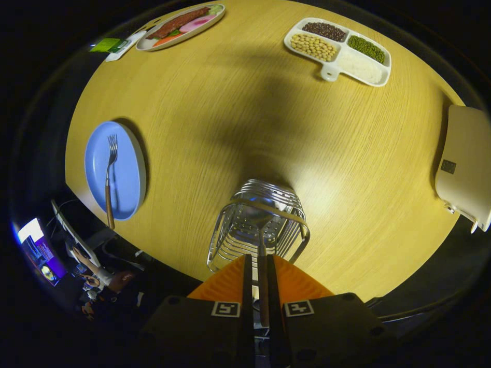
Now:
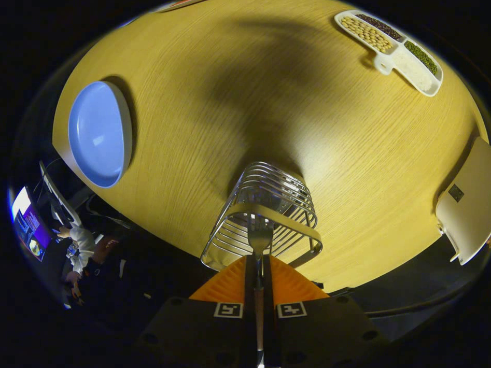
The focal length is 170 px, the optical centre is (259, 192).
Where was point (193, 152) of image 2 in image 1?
[198, 181]
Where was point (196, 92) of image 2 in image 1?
[193, 131]
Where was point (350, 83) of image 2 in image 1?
[310, 100]
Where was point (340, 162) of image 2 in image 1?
[322, 169]
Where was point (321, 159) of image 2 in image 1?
[304, 170]
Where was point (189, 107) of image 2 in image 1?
[190, 144]
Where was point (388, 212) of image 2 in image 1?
[386, 207]
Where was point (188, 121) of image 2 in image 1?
[191, 156]
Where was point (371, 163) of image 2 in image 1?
[351, 163]
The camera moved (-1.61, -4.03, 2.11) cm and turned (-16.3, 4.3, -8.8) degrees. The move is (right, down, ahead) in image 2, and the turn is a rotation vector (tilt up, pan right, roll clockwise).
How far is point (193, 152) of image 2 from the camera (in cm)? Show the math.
In image 1: (198, 181)
Lens distortion: too large to triangulate
Depth by eye ~ 18.8 cm
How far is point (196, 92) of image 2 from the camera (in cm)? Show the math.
In image 1: (193, 131)
Lens distortion: too large to triangulate
Depth by eye ~ 14.4 cm
